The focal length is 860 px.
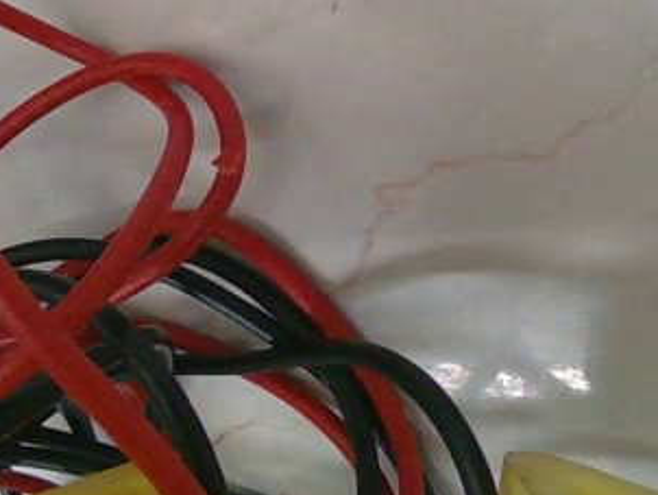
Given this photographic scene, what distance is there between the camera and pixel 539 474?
0.086m

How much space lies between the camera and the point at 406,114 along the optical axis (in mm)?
99

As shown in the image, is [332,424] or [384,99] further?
[332,424]

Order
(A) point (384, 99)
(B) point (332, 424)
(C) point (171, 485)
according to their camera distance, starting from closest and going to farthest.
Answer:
(C) point (171, 485)
(A) point (384, 99)
(B) point (332, 424)

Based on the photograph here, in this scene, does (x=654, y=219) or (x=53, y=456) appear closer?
(x=654, y=219)

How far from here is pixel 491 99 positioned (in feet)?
0.303

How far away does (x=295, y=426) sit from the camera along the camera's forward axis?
13.3cm

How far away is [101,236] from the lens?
139 mm

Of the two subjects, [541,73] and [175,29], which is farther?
[175,29]

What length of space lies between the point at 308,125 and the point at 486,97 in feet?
0.081

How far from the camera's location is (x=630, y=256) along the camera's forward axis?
3.59 inches

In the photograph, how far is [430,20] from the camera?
9.2 centimetres

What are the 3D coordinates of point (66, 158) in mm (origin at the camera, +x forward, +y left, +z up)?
(136, 42, 14)

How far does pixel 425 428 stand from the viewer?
0.380ft

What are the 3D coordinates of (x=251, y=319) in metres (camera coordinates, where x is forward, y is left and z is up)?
(0.118, 0.010, -0.010)

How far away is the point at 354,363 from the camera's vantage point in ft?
0.357

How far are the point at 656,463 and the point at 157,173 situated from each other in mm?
67

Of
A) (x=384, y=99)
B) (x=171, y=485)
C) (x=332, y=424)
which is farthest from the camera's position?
(x=332, y=424)

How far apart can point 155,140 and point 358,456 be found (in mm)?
52

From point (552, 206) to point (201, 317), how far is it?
58 millimetres

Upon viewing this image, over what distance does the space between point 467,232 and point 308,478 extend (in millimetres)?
55

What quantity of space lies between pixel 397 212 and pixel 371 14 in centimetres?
2.4

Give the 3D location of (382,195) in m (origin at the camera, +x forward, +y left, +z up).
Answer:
(0.106, -0.007, 0.007)
